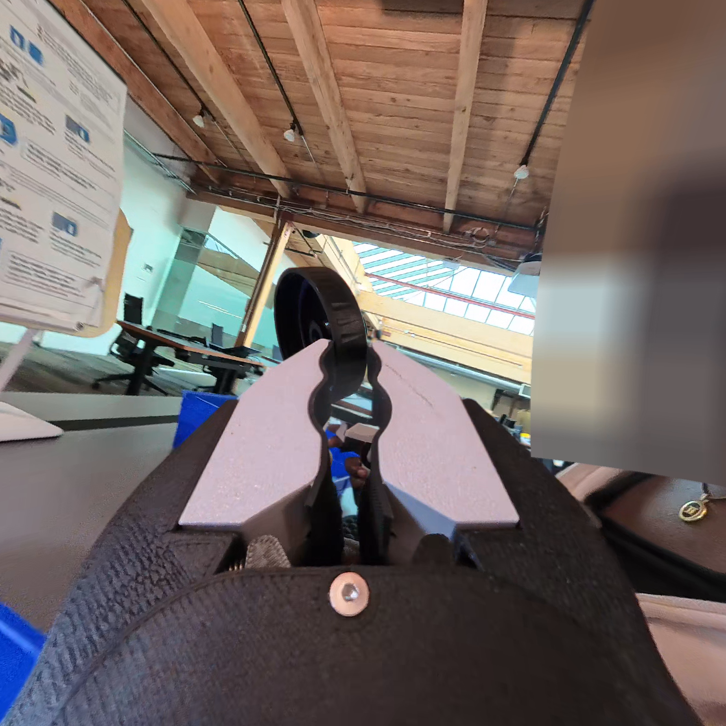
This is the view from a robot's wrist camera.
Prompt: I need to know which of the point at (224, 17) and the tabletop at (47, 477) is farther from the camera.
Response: Out of the point at (224, 17) and the tabletop at (47, 477), the one further from the camera is the point at (224, 17).

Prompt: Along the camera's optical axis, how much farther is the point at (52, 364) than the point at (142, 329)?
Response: Subtracting the depth of the point at (142, 329) from that of the point at (52, 364) gives 1.00 m.

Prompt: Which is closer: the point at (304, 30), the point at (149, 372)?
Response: The point at (304, 30) and the point at (149, 372) differ in depth, and the closer of them is the point at (304, 30).

